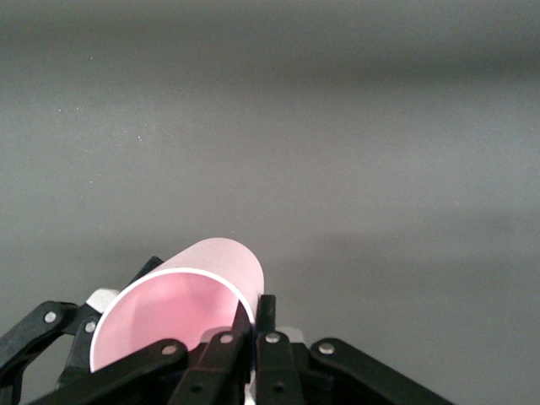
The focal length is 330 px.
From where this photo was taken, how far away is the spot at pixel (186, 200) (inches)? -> 15.8 inches
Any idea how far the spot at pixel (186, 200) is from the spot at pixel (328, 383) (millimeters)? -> 328 millimeters
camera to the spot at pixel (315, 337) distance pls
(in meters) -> 0.417 meters
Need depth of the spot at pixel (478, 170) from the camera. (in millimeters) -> 387 millimeters
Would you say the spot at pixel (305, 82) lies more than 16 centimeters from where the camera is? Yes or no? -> Yes
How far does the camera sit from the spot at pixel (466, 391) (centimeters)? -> 42.0 centimeters
